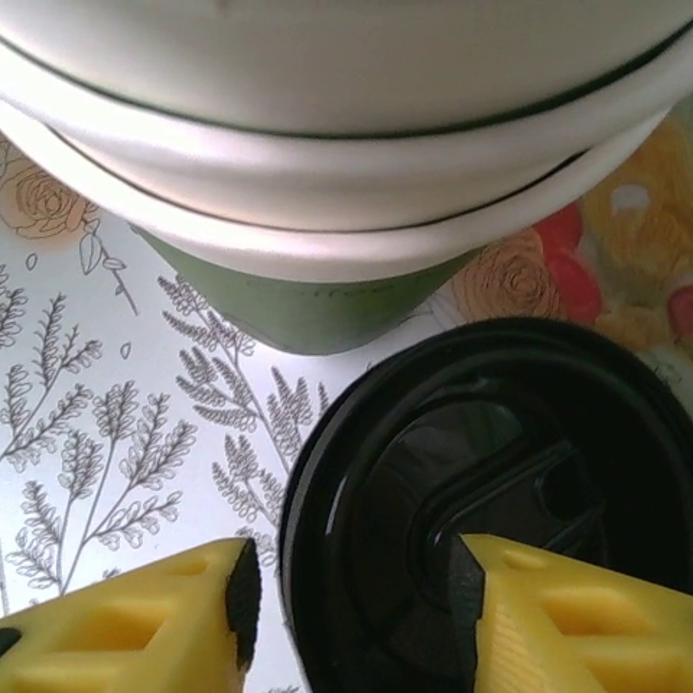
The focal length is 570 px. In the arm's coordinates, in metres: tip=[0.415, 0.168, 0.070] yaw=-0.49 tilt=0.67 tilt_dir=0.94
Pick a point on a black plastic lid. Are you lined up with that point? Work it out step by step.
Black plastic lid: at (519, 493)
Spot straight below the gripper: (345, 548)
Error right in the image ≈ 0.039 m
Error up in the image ≈ 0.010 m
Image right, in the arm's axes = (cos(yaw), sin(yaw)) = (cos(-0.49), sin(-0.49)) = (0.882, -0.471)
Image up, in the arm's axes = (-sin(yaw), cos(yaw)) = (0.471, 0.882)
Move = error right × image right + error up × image up = 0.039 × (0.882, -0.471) + 0.010 × (0.471, 0.882) = (0.039, -0.010) m
Target = tip + move = (0.415, 0.168) + (0.039, -0.010) = (0.454, 0.158) m
Distance to move = √(0.039² + (-0.010)²) = 0.040 m
Lined up (within 0.02 m)? 0.040 ≥ 0.02, so no
